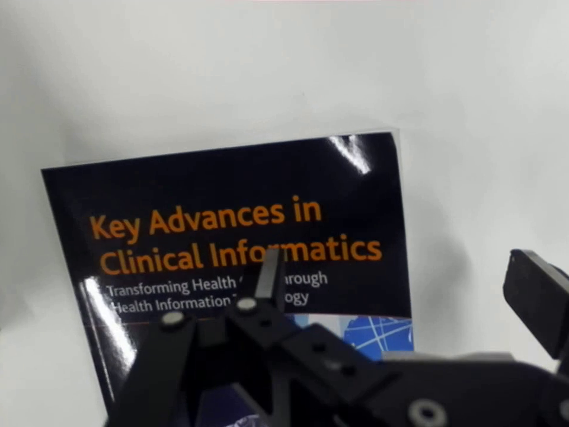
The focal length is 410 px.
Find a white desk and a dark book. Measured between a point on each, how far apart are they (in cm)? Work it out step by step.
White desk: at (509, 148), depth ≈ 16.6 cm
Dark book: at (224, 234), depth ≈ 18.3 cm
Gap across the image ≈ 12.5 cm
Depth gap = 18.3 - 16.6 = 1.7 cm
Total distance = √(gap across the image² + depth gap²) = √(12.5² + 1.7²) = 12.6 cm
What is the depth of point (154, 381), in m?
0.085
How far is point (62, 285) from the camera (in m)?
0.202
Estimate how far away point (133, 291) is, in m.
0.195
